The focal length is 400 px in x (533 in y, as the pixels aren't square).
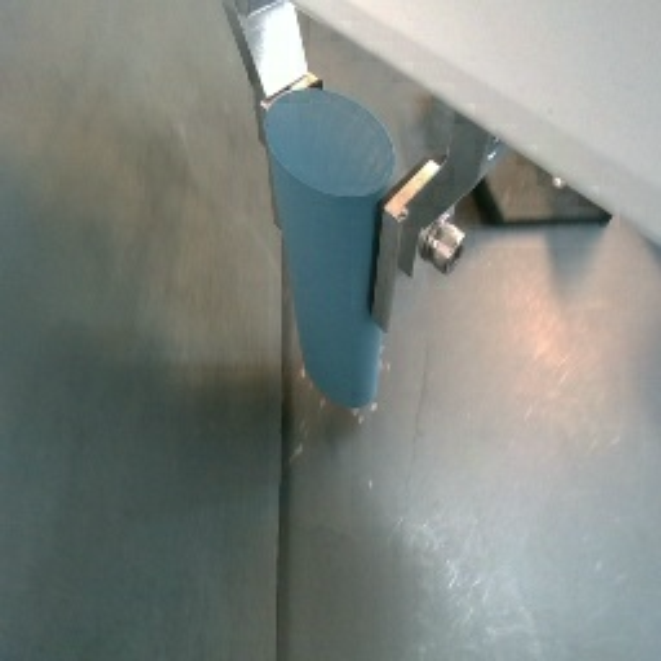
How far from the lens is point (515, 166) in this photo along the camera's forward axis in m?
0.29

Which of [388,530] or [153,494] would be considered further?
[388,530]

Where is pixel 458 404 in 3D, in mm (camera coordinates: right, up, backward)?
(72, -30, -214)

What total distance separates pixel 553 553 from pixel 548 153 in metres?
0.17

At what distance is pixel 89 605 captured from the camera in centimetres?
11.8

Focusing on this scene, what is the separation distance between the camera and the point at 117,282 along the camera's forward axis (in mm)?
160

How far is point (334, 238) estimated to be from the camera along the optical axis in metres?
0.12

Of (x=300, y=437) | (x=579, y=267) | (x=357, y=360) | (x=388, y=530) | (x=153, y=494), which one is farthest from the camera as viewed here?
(x=579, y=267)

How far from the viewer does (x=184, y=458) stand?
0.15 metres

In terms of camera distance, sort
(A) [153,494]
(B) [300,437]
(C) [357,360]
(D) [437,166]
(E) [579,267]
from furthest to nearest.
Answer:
(E) [579,267] > (B) [300,437] > (C) [357,360] > (A) [153,494] > (D) [437,166]

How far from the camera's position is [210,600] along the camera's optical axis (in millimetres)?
144

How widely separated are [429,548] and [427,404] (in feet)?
0.18

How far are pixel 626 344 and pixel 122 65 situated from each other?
0.979ft

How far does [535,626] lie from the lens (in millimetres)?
169

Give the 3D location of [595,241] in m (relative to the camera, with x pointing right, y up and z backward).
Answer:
(0.182, 0.045, -0.267)

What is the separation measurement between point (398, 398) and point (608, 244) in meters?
0.17

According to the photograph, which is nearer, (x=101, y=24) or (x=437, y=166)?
(x=437, y=166)

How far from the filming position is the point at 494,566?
0.18 metres

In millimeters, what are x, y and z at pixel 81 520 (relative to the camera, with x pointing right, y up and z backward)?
(-75, -44, -124)

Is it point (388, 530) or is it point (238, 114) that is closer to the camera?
point (388, 530)

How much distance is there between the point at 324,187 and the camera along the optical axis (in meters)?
0.11

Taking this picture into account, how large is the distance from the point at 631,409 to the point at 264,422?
0.19 m

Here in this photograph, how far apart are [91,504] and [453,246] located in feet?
0.41
